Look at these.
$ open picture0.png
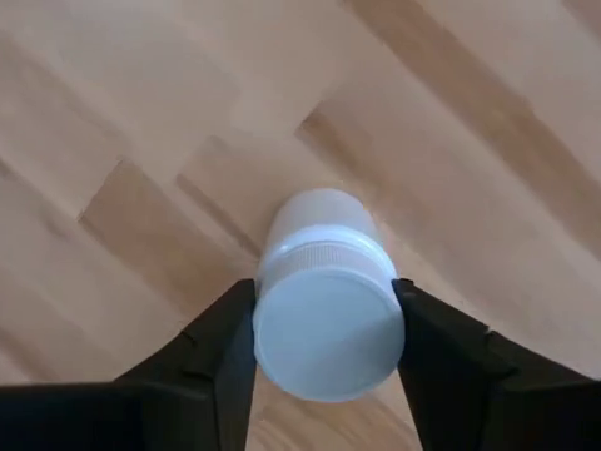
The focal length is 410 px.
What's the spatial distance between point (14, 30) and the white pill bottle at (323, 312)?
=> 0.160 meters
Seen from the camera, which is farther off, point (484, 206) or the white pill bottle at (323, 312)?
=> Point (484, 206)
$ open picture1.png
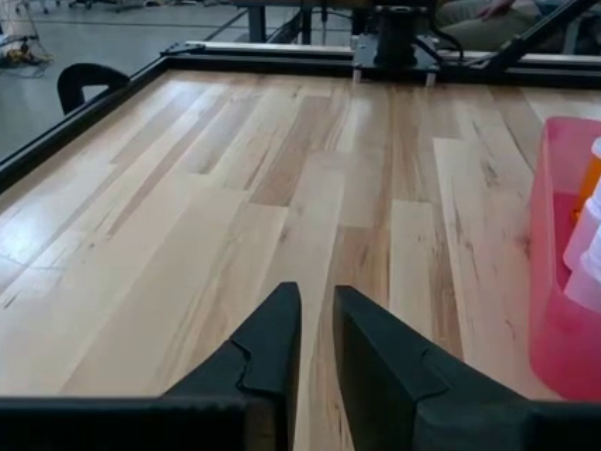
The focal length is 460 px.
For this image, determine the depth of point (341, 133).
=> 0.537 meters
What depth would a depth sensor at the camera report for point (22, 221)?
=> 0.382 meters
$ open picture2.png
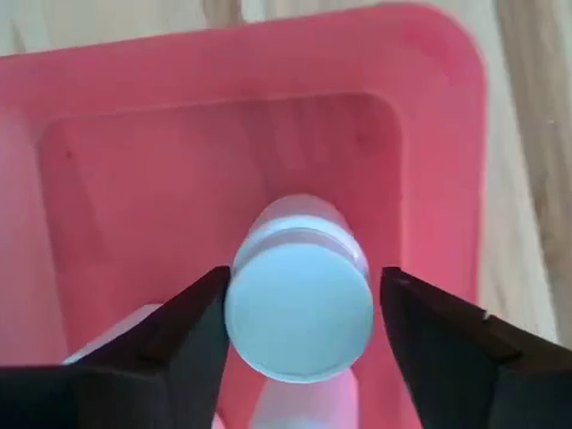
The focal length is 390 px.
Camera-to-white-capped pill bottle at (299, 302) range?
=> 0.095 meters
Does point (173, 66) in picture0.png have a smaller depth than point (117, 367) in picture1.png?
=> Yes
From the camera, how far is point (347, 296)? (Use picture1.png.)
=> 0.100 meters
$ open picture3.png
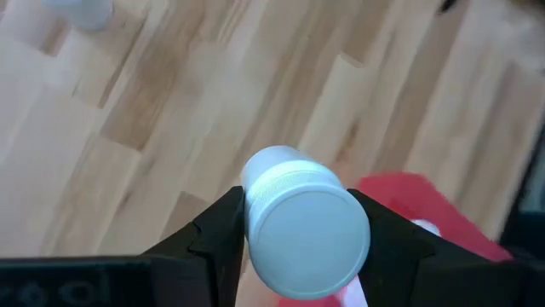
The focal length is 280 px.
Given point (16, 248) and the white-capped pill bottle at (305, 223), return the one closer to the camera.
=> The white-capped pill bottle at (305, 223)
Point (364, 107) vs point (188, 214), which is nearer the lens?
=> Point (188, 214)
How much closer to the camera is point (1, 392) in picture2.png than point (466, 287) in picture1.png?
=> 0.286 meters
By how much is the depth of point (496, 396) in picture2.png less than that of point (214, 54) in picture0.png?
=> 0.084 meters
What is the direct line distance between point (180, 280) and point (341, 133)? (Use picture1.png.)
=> 0.293 meters
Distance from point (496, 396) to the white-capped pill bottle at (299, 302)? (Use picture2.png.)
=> 0.046 meters
